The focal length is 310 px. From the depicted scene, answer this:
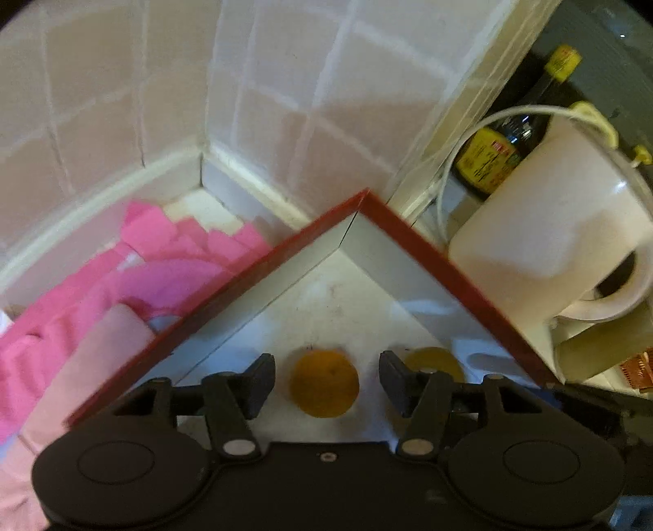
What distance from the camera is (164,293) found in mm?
187

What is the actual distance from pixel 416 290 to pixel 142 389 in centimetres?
18.8

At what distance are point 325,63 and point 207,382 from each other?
19.1cm

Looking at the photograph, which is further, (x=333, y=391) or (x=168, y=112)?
(x=168, y=112)

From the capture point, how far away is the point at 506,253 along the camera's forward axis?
26.0 cm

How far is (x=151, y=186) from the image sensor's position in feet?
0.774

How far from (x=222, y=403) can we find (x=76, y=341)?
0.159 metres

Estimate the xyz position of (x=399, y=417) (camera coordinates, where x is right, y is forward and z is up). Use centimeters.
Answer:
(5.0, 19.2, -9.1)

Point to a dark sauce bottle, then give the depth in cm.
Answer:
(506, 143), 30.9 cm

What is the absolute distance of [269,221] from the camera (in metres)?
0.263

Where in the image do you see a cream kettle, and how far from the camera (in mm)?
[559, 228], 207 mm

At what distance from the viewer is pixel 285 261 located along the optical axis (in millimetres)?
173

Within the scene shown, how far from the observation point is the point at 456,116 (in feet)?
0.570

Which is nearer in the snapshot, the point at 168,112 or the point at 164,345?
the point at 164,345

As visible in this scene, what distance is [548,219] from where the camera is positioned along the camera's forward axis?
21.4 cm

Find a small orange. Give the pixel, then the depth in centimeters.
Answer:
(324,383), 16.3 centimeters

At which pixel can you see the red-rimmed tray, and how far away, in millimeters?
[432, 261], 194 millimeters

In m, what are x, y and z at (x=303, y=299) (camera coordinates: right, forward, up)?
(-0.017, 0.217, -0.010)

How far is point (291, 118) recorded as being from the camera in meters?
0.201

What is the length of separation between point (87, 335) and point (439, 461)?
20.9 cm

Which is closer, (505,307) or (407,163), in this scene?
(407,163)

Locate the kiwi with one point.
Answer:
(434, 361)
